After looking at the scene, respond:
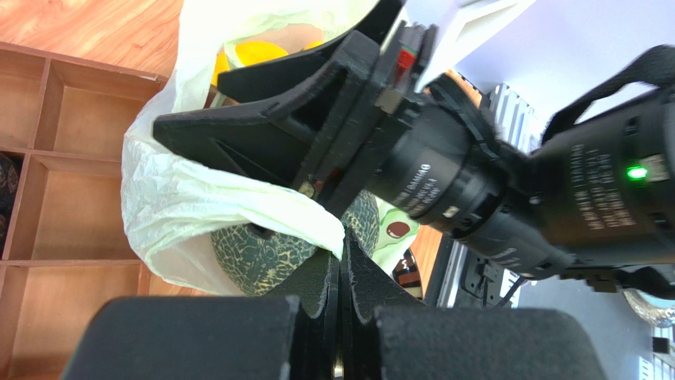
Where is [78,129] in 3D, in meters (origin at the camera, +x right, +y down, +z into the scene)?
(-0.246, -0.059, 0.316)

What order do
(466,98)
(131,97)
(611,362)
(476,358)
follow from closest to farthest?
(476,358), (466,98), (131,97), (611,362)

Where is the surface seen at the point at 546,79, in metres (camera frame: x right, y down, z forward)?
(0.374, -0.208, 0.622)

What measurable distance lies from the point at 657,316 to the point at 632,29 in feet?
1.787

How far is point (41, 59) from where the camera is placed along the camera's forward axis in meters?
0.281

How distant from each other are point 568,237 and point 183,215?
15.1 cm

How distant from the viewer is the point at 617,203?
10.6 centimetres

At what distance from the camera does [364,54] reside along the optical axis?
0.359ft

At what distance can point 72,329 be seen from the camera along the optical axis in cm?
28.1

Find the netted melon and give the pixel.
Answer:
(261,257)

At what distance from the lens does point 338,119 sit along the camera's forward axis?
117 millimetres

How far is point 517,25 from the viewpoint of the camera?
0.558 meters

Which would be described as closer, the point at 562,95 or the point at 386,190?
the point at 386,190

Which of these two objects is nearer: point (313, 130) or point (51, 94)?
point (313, 130)

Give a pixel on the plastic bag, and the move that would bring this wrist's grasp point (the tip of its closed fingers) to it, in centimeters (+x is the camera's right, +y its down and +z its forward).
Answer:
(190,198), offset (-6.1, -1.7, -1.0)

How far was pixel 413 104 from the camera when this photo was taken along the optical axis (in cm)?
11.4

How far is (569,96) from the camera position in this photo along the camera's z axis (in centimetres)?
62.8

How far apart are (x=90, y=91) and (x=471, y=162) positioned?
35.9 cm

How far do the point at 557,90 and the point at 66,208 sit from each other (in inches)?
29.54
